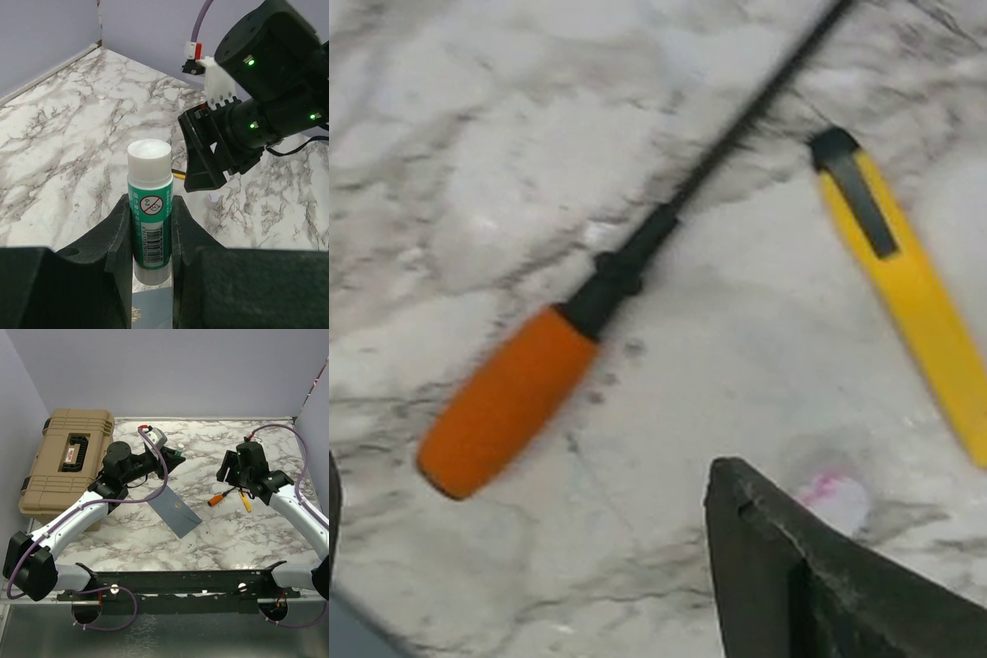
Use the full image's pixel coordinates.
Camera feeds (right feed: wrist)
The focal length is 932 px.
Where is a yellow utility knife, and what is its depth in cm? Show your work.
Location: (916, 295)
Endpoints: (888, 312), (943, 280)
Size in pixels = √((943 - 888)² + (312 - 280)²) = 64 px
Actual size ≈ 1.7 cm
Distance = focal length · actual size / size in pixels = 932 · 1.7 / 64 = 24.8 cm
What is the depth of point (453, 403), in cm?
27.7
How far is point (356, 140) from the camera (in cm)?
29.2
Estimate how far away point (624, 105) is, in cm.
27.1
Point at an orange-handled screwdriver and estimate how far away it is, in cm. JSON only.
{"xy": [514, 398], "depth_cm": 26.8}
